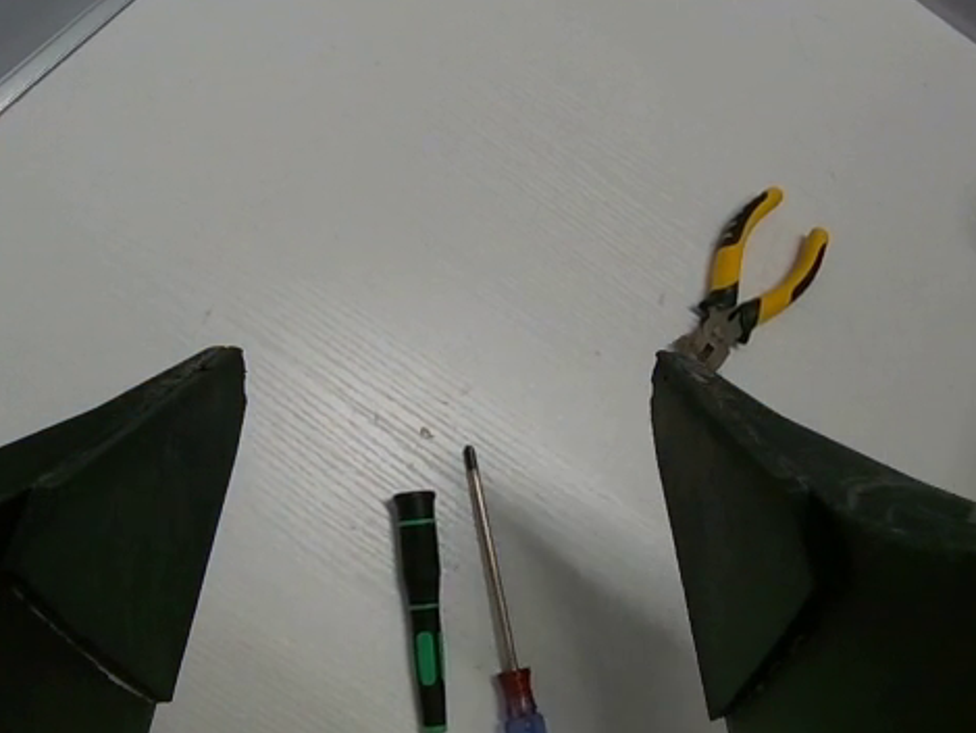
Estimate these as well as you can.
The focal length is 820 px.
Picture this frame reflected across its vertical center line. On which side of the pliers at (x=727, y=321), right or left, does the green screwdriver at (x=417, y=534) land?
Right.
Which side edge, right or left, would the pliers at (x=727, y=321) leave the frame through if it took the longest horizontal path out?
Left.
